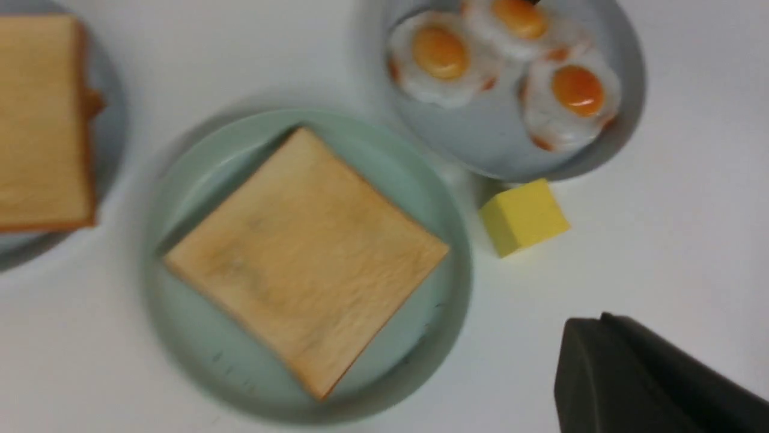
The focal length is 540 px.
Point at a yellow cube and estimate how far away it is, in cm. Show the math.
Position in the image: (522, 217)
Endpoints: (486, 231), (557, 202)
Size in the image = √((557 - 486)² + (231 - 202)²) = 77 px
Physical size ≈ 4.6 cm
Distance from the camera = focal length × physical size / size in the image = 540 × 4.6 / 77 = 32.3 cm
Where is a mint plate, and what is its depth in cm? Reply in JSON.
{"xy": [198, 174], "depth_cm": 32.5}
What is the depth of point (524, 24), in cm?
37.9
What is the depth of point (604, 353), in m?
0.10
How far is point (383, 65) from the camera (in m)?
0.36
